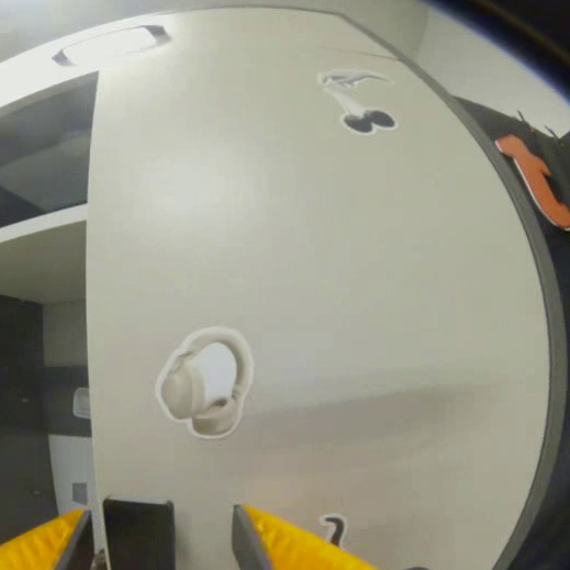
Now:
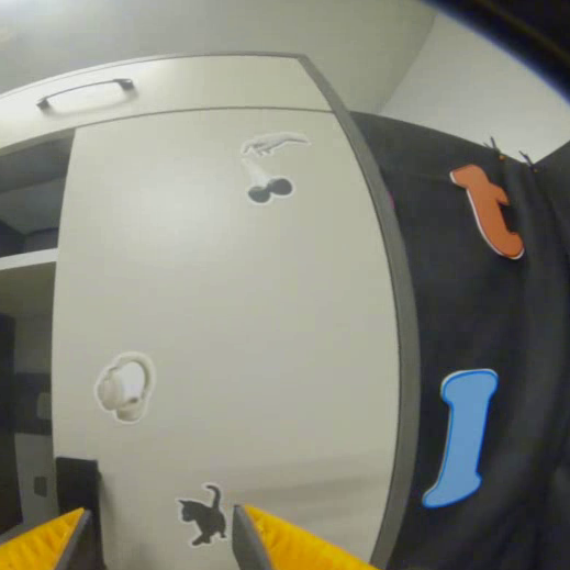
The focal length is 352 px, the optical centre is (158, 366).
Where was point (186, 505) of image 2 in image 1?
hidden
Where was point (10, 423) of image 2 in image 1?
[42, 424]
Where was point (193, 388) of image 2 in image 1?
[306, 381]
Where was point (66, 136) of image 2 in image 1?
[88, 82]
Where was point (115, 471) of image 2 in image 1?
[191, 503]
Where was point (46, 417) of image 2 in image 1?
[85, 416]
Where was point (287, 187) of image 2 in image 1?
[386, 119]
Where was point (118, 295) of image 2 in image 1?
[184, 251]
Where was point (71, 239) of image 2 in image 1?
[103, 191]
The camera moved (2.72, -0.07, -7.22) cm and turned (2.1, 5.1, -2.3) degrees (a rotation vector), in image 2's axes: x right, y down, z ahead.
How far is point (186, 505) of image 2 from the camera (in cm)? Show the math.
Match in image 1: hidden, so can't triangulate
Depth by eye ≈ 21.4 cm
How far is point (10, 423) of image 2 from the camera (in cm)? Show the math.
Match in image 1: (42, 424)
Lens distortion: too large to triangulate
Depth by eye ≈ 58.9 cm
